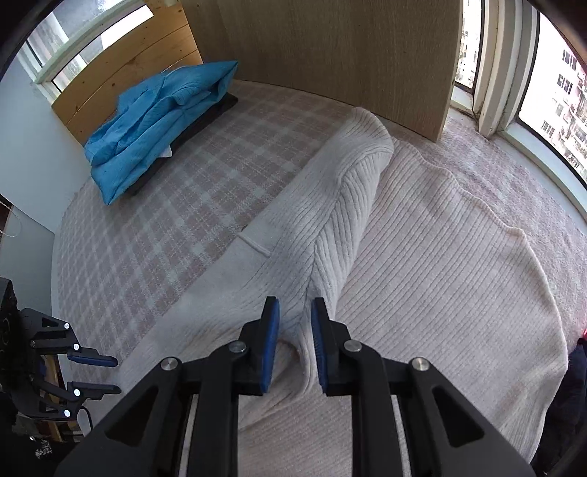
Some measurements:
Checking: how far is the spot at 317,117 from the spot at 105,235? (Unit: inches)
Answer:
About 14.3 in apart.
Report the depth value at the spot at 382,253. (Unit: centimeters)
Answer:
Roughly 15.6 cm.
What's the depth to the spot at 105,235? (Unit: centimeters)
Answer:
About 27.1 cm.
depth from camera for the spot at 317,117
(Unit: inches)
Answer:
About 9.4 in.
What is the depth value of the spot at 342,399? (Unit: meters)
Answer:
The camera is 0.120 m from the spot at 342,399.
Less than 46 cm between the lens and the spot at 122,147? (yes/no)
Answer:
Yes
